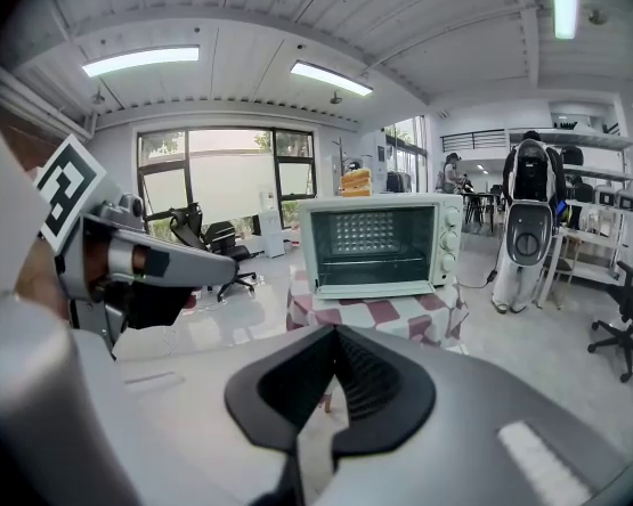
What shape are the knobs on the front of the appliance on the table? Round.
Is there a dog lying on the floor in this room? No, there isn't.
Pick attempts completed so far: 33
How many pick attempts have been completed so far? So far, 33 pick attempts have been completed.
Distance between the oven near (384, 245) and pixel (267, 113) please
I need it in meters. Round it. 3.4 m
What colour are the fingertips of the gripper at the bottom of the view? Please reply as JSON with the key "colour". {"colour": "black"}
